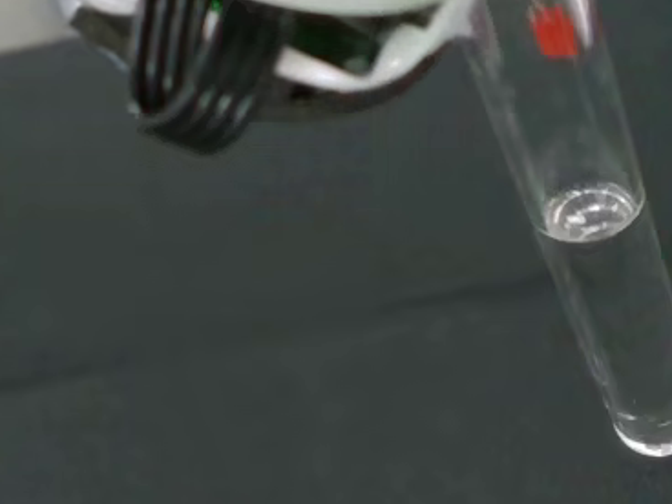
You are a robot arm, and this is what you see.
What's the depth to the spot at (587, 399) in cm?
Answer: approximately 47 cm
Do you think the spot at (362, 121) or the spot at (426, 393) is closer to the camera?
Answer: the spot at (426, 393)
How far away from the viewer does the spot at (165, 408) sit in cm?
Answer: approximately 50 cm
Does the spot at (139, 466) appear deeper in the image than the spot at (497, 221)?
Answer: no
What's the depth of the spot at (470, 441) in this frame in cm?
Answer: approximately 46 cm
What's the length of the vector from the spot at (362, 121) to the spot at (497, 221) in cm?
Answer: approximately 12 cm
